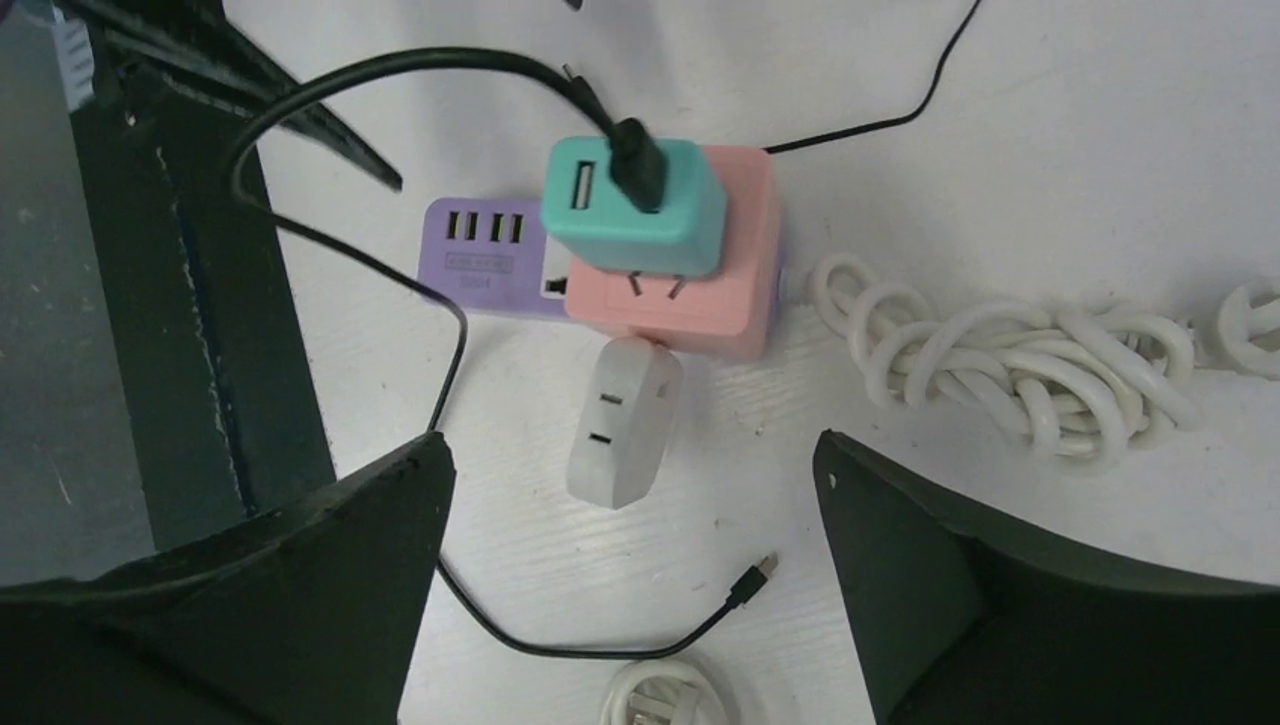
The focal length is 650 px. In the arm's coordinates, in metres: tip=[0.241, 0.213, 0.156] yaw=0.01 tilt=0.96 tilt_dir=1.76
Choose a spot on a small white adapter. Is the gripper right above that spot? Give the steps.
Small white adapter: pixel (628, 411)
Spot straight below the gripper: (718, 427)
Error right in the picture ≈ -0.015 m
Error up in the picture ≈ 0.007 m
Picture right, in the arm's axes = (cos(yaw), sin(yaw)) = (cos(0.01), sin(0.01)) = (1.000, 0.010)
Picture up, in the arm's axes = (-sin(yaw), cos(yaw)) = (-0.010, 1.000)
Move = error right × picture right + error up × picture up = -0.015 × (1.000, 0.010) + 0.007 × (-0.010, 1.000) = (-0.015, 0.007) m
New position = tip + move = (0.241, 0.213) + (-0.015, 0.007) = (0.226, 0.220) m
Length of the move = √((-0.015)² + 0.007²) = 0.017 m
Lined up (within 0.02 m)? 0.017 < 0.02, so yes
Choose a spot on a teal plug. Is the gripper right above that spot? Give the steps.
Teal plug: pixel (669, 240)
Spot straight below the gripper: (718, 427)
Error right in the picture ≈ 0.007 m (measured in the arm's xy plane; from this camera angle, the point appears left of the landing spot)
Error up in the picture ≈ 0.047 m
Picture right, in the arm's axes = (cos(yaw), sin(yaw)) = (cos(0.01), sin(0.01)) = (1.000, 0.010)
Picture up, in the arm's axes = (-sin(yaw), cos(yaw)) = (-0.010, 1.000)
Move = error right × picture right + error up × picture up = 0.007 × (1.000, 0.010) + 0.047 × (-0.010, 1.000) = (0.007, 0.047) m
New position = tip + move = (0.241, 0.213) + (0.007, 0.047) = (0.248, 0.260) m
Length of the move = √(0.007² + 0.047²) = 0.048 m
Lined up (within 0.02 m)? 0.048 ≥ 0.02, so no
